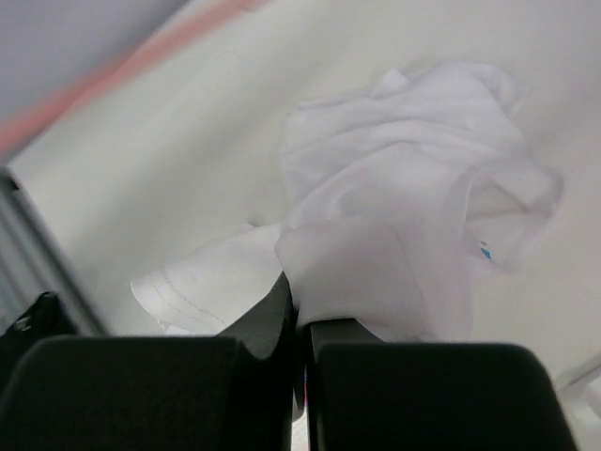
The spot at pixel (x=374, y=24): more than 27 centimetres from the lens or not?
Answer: yes
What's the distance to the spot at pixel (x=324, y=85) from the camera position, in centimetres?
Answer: about 42 centimetres
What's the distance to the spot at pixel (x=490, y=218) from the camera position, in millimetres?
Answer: about 343 millimetres
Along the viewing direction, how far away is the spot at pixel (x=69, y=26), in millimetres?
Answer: about 434 millimetres
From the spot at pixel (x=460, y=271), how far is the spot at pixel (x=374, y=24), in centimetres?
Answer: about 30 centimetres
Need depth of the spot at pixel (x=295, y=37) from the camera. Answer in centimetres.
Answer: about 45 centimetres
